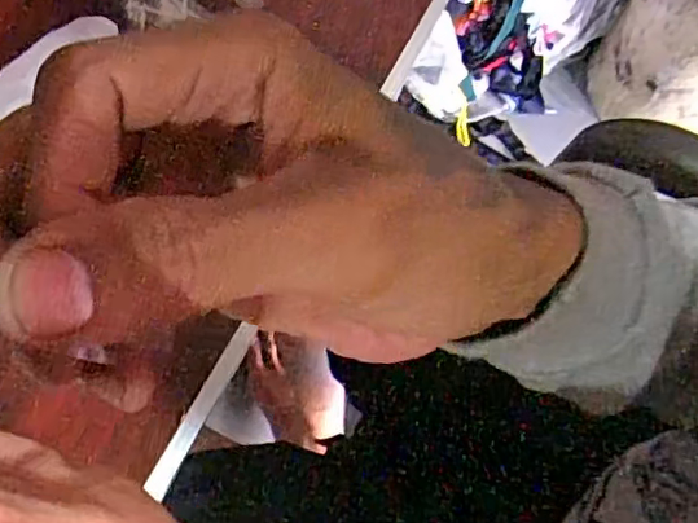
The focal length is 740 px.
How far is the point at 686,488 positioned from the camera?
1.107 feet

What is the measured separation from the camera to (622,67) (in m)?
1.098

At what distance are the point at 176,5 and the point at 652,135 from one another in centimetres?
33.4

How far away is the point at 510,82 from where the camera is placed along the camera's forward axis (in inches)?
46.82

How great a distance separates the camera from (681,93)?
1.067 metres

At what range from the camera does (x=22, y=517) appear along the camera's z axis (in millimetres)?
80

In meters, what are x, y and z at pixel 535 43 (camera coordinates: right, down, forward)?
(0.287, -0.345, 1.149)

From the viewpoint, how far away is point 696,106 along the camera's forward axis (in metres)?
1.075

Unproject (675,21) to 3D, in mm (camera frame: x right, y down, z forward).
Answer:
(427, -322, 988)

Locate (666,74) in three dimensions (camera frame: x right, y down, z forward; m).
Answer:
(0.438, -0.268, 1.055)

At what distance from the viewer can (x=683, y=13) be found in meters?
0.970

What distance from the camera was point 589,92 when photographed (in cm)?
122.0

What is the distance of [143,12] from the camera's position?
428mm
